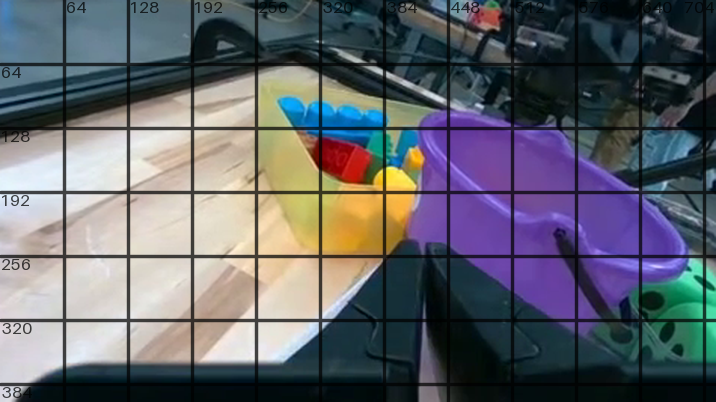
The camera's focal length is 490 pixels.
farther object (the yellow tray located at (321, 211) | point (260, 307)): the yellow tray located at (321, 211)
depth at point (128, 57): 2.73 m
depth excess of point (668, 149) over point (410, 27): 0.34 m
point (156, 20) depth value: 3.46 m
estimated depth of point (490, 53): 1.87 m
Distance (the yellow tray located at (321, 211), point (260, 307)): 0.08 m
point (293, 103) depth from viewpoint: 0.46 m
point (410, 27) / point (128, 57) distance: 1.66 m
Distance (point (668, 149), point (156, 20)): 3.34 m
